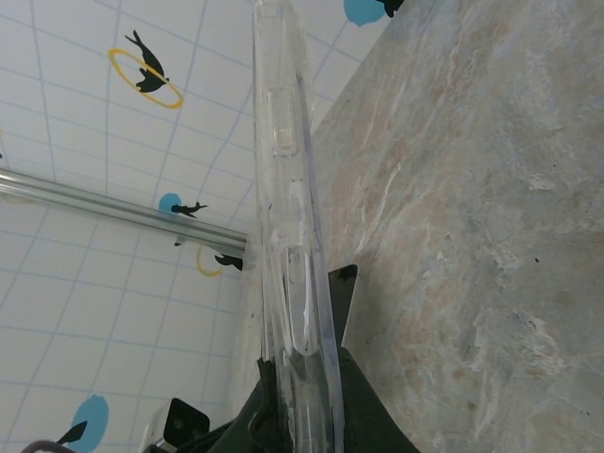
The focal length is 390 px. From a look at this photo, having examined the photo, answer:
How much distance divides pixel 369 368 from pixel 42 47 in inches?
21.42

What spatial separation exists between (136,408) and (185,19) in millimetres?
590

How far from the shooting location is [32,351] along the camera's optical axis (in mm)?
620

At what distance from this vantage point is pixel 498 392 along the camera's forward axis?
0.598 feet

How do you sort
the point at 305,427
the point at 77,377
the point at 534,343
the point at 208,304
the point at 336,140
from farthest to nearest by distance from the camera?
the point at 208,304
the point at 77,377
the point at 336,140
the point at 534,343
the point at 305,427

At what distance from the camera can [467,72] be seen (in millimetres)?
269

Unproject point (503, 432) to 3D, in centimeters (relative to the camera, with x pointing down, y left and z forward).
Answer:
(9.3, -9.1, 17.5)

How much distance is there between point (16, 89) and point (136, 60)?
199 millimetres

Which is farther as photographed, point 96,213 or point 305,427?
point 96,213

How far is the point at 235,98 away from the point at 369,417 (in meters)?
0.538

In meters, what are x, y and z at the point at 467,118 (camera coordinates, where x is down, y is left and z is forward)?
(-0.072, -0.110, 0.257)

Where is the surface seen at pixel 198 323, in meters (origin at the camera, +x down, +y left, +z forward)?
(0.186, 0.198, 0.751)

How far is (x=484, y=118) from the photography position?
24.2 centimetres

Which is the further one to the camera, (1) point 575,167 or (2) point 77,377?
(2) point 77,377

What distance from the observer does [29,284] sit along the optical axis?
662 millimetres

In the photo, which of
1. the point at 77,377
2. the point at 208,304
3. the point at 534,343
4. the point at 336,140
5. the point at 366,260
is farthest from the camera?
the point at 208,304

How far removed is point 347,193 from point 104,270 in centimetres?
53.6

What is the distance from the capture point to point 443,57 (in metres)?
0.303

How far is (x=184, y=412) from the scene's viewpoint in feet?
1.026

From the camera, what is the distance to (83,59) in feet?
1.658

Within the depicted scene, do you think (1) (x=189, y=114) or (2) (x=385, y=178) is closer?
(2) (x=385, y=178)

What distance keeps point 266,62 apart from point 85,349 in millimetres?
696

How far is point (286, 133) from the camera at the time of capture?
0.097 meters
